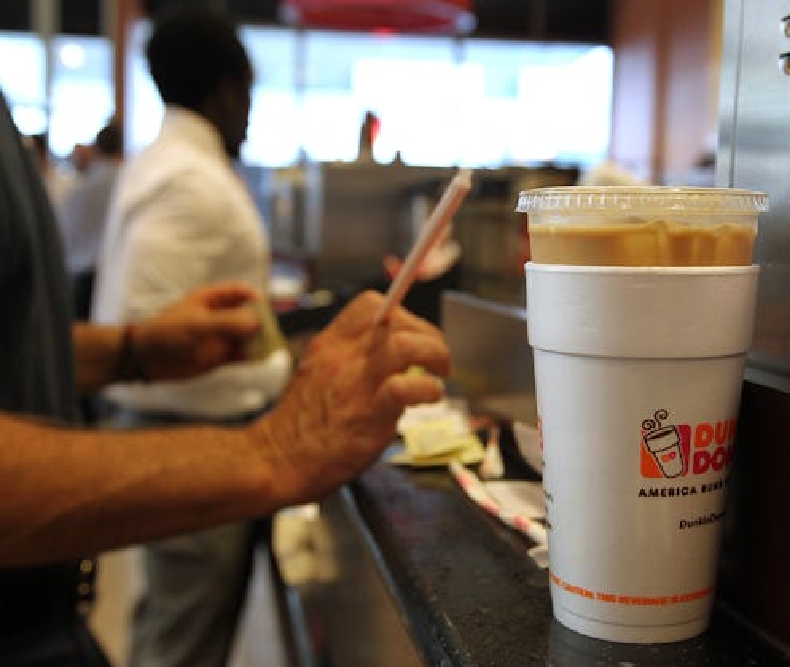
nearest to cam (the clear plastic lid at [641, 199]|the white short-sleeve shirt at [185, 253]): clear plastic lid
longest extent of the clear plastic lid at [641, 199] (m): 0.120
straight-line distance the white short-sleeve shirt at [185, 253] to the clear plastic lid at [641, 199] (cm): 133.2
